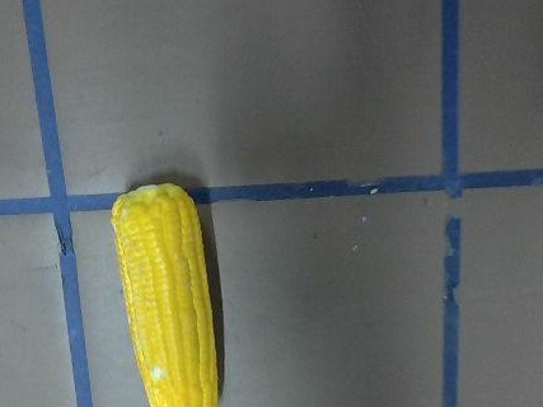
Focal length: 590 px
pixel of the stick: Not in view.
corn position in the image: column 167, row 326
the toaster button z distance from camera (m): No toaster button in view.
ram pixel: Ram not found.
